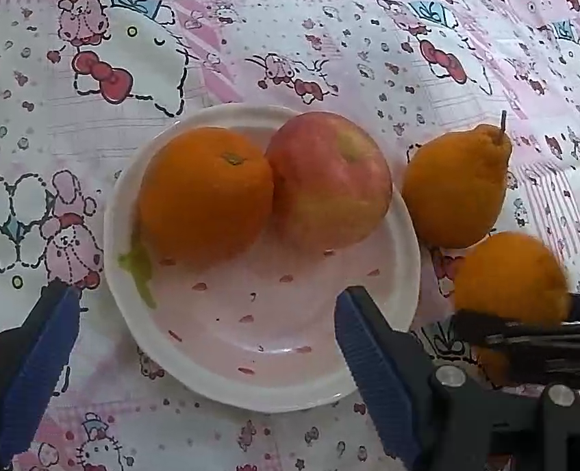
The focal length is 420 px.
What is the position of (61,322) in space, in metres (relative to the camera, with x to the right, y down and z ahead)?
(-0.056, 0.024, 0.094)

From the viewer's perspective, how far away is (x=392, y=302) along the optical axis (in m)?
0.27

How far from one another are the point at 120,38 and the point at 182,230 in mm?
188

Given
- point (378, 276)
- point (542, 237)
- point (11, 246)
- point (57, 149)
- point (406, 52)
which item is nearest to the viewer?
point (11, 246)

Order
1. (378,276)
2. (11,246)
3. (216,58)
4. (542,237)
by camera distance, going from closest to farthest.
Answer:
(11,246) → (378,276) → (216,58) → (542,237)

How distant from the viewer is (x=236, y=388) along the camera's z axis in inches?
8.25

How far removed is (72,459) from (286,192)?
18.5 cm

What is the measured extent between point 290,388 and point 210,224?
10.0 centimetres

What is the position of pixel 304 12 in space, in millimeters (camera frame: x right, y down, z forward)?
(21, -215, 372)

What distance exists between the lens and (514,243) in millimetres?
230

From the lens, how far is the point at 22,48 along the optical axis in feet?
0.82

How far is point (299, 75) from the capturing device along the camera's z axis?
0.33 metres

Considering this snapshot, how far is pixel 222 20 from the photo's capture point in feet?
1.07

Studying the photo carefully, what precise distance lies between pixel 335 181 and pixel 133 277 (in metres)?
0.12

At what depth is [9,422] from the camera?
0.201ft

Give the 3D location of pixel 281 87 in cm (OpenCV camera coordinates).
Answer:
(-0.4, -11.5, 31.5)

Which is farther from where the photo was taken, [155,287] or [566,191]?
[566,191]

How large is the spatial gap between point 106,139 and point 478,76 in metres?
0.37

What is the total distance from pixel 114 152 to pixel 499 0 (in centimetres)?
61.5

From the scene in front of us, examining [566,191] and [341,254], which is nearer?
[341,254]

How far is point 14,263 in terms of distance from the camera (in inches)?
8.12

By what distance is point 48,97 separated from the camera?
24.6cm

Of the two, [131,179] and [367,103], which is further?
[367,103]
